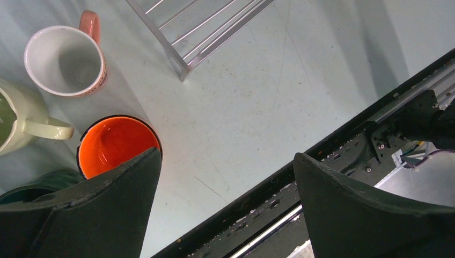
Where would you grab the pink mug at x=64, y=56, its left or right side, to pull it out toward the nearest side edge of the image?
Left.
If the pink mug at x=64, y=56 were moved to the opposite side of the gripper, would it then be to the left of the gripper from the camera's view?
No.
